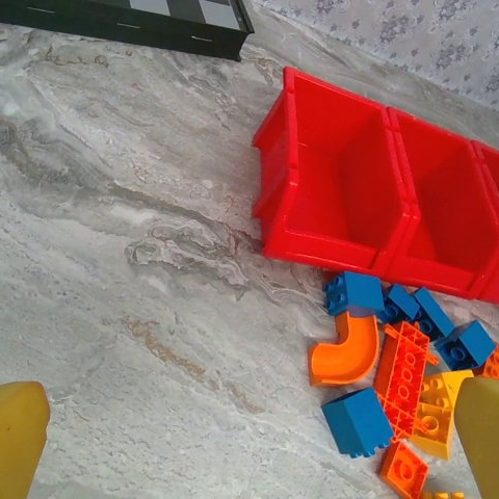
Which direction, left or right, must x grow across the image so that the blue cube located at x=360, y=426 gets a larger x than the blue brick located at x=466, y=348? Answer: Left
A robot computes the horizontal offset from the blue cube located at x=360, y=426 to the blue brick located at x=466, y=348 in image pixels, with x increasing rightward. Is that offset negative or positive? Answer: Positive
